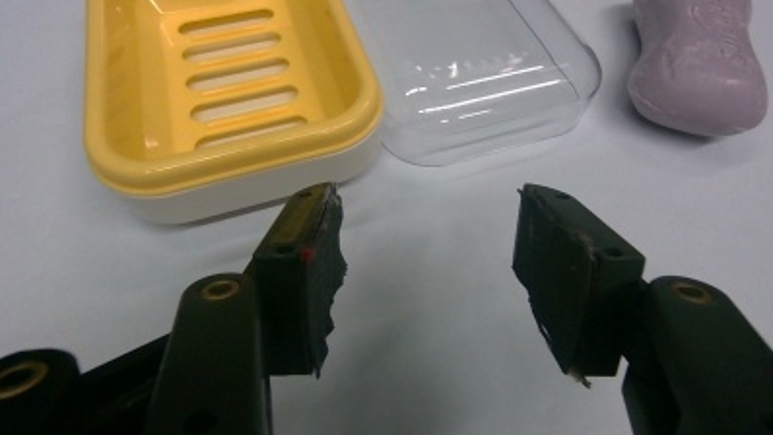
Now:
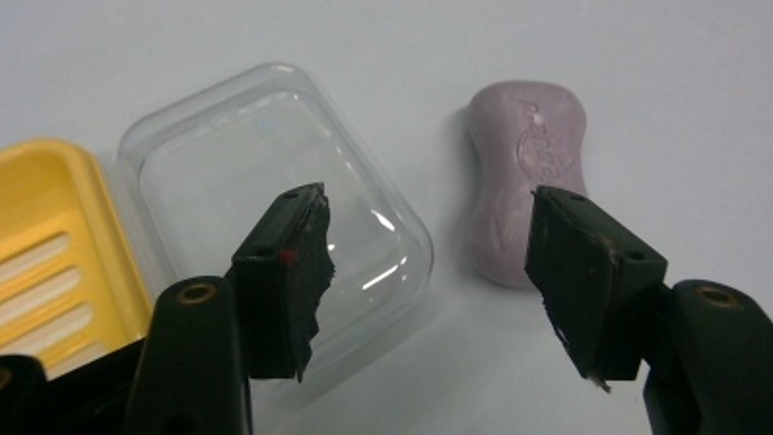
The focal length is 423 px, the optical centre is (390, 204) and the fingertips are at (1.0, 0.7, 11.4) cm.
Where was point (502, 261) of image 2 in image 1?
[670, 86]
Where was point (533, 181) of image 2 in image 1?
[707, 32]
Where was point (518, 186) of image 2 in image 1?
[692, 33]
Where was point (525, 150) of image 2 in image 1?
[700, 10]
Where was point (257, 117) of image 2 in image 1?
out of view
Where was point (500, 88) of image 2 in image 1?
out of view
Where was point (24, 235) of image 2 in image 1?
[232, 6]
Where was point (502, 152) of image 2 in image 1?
[676, 8]
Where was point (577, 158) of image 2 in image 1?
[746, 25]
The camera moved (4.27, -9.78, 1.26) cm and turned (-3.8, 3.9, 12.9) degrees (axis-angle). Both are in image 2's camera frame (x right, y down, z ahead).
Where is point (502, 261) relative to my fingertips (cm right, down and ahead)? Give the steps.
Match in image 1: (670, 86)
Lens distortion: small
With the camera's turn undone = (670, 86) rotated by (3.8, -3.9, -12.9) degrees = (601, 5)
Shift in y = 5 − 261 = -256 px
Pixels from centre = 5 − 204 = -199 px
Depth = (focal length × move down − pixels from centre × move ahead) ÷ shift = (423 × (-9.78) − (-199) × 1.26) ÷ (-256) = (-4136.94 − (-250.74)) ÷ (-256) = -3886.2 ÷ (-256) = 15.2 cm
Right of the camera = (x − centre x) × depth ÷ focal length = (502 − 390) × 15.2 ÷ 423 = 4.0 cm
Down from the camera = (y − centre y) × depth ÷ focal length = (261 − 204) × 15.2 ÷ 423 = 2.0 cm
From the fingertips = (right, down, depth) − fingertips = (4.0, 2.0, 15.2) − (1.0, 0.7, 11.4) = (3.0, 1.3, 3.8) cm
Would the fingertips close on that exact spot? no
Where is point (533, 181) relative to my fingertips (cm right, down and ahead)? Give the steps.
Match in image 1: (707, 32)
Lens distortion: small
With the camera's turn undone = (707, 32) rotated by (3.8, -3.9, -12.9) degrees = (626, -56)
Shift in y = -56 − 181 = -237 px
Pixels from centre = -56 − 204 = -260 px
Depth = (focal length × move down − pixels from centre × move ahead) ÷ shift = (423 × (-9.78) − (-260) × 1.26) ÷ (-237) = (-4136.94 − (-327.6)) ÷ (-237) = -3809.34 ÷ (-237) = 16.1 cm
Right of the camera = (x − centre x) × depth ÷ focal length = (533 − 390) × 16.1 ÷ 423 = 5.4 cm
Down from the camera = (y − centre y) × depth ÷ focal length = (181 − 204) × 16.1 ÷ 423 = -0.9 cm
From the fingertips = (right, down, depth) − fingertips = (5.4, -0.9, 16.1) − (1.0, 0.7, 11.4) = (4.4, -1.6, 4.7) cm
Would the fingertips close on that exact spot? no
